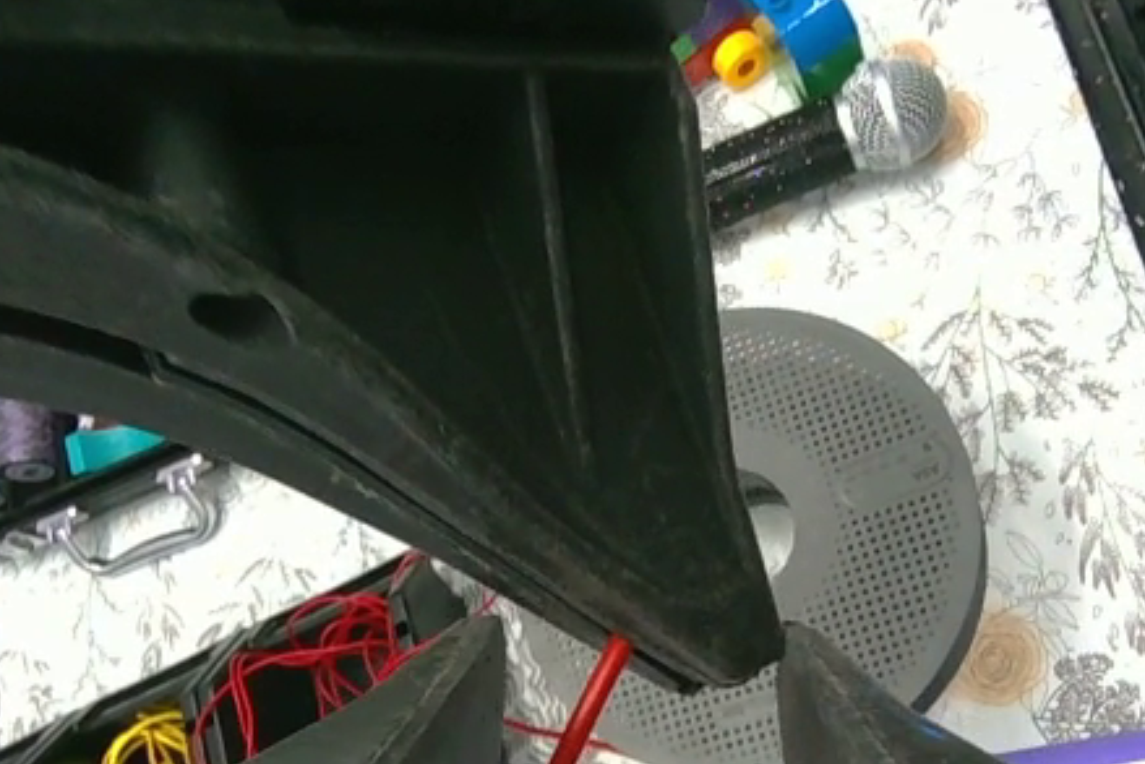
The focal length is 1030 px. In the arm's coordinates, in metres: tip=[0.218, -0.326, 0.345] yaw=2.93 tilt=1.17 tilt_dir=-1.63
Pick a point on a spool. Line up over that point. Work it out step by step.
Spool: pixel (859, 486)
Where the gripper would land: (640, 646)
Error right in the picture ≈ -0.006 m (measured in the arm's xy plane; from this camera angle, the point appears right of the landing spot)
Error up in the picture ≈ 0.100 m
Picture right, in the arm's axes = (cos(yaw), sin(yaw)) = (cos(2.93), sin(2.93)) = (-0.978, 0.210)
Picture up, in the arm's axes = (-sin(yaw), cos(yaw)) = (-0.210, -0.978)
Move = error right × picture right + error up × picture up = -0.006 × (-0.978, 0.210) + 0.100 × (-0.210, -0.978) = (-0.015, -0.099) m
Target = tip + move = (0.218, -0.326) + (-0.015, -0.099) = (0.203, -0.425) m
Distance to move = √((-0.015)² + (-0.099)²) = 0.100 m
Lined up before the move (within 0.02 m)? 0.100 ≥ 0.02, so no
